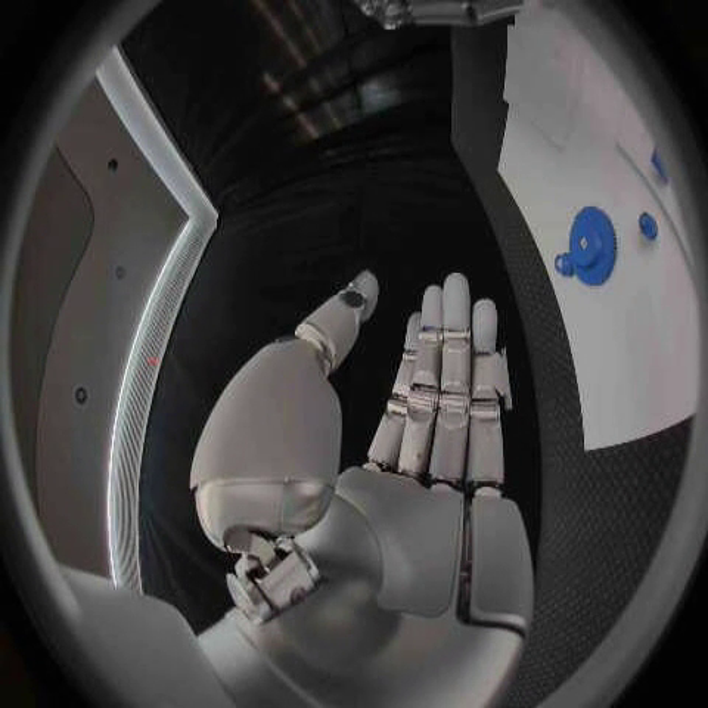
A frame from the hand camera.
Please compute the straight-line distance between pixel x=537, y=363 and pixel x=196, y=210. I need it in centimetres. 230.8
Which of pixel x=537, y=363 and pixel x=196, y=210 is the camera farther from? pixel x=196, y=210
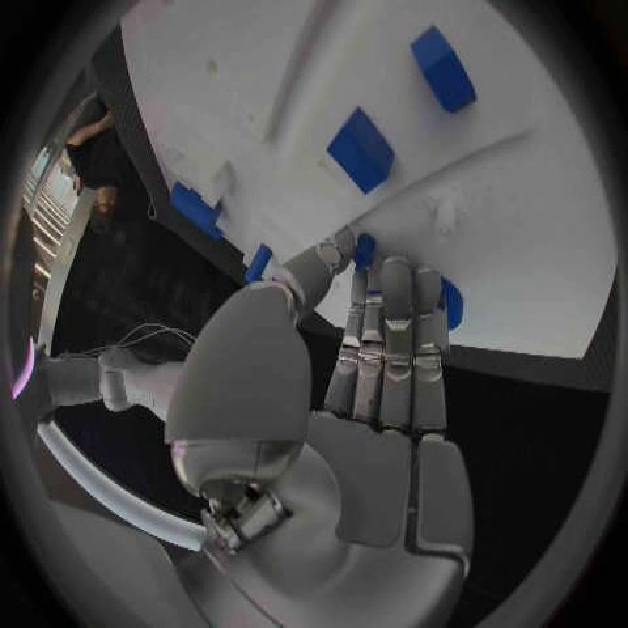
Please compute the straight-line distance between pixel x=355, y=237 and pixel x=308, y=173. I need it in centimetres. 4.8
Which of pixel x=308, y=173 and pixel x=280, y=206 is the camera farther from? pixel x=280, y=206
